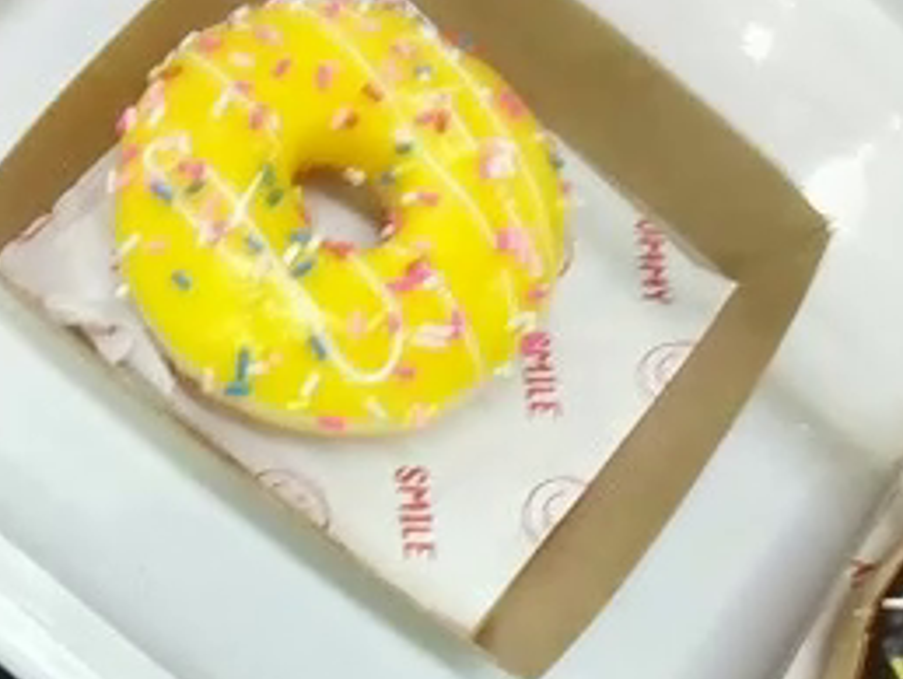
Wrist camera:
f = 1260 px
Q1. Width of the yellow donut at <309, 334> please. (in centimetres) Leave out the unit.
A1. 9.2

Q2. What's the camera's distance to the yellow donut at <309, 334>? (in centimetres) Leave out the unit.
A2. 23.6

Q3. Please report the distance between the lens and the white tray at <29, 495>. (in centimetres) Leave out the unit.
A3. 25.6

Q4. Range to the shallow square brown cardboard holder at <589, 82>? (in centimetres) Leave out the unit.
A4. 27.1

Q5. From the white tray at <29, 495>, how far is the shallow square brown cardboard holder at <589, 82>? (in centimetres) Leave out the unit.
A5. 15.5

